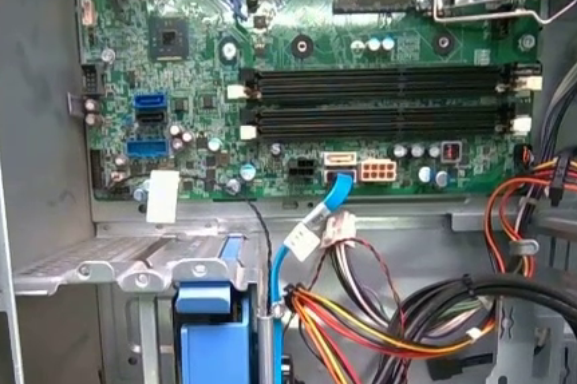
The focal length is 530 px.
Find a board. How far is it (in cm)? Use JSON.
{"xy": [201, 16], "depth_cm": 28.4}
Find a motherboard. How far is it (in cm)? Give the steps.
Pixel: (260, 70)
Edge pixels: (83, 70), (536, 70)
Size in the image = 536 − 83 = 453 px
Physical size ≈ 23.8 cm
Distance from the camera = focal length × physical size ÷ size in the image = 530 × 23.8 ÷ 453 = 27.8 cm
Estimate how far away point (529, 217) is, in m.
0.281
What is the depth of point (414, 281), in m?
0.318
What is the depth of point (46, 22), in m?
0.251
